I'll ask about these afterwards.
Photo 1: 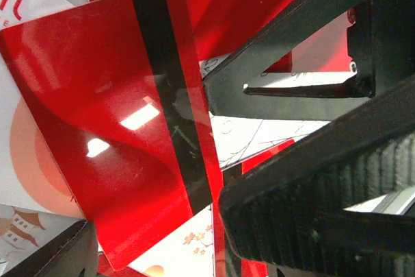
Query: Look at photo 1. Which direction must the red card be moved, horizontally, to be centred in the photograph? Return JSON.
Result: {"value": "right"}
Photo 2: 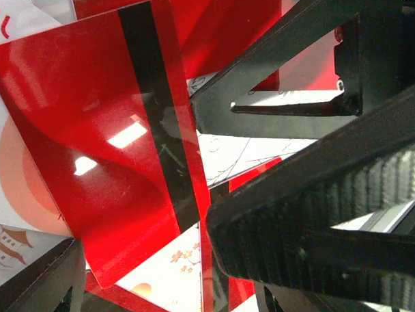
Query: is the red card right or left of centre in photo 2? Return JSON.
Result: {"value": "left"}
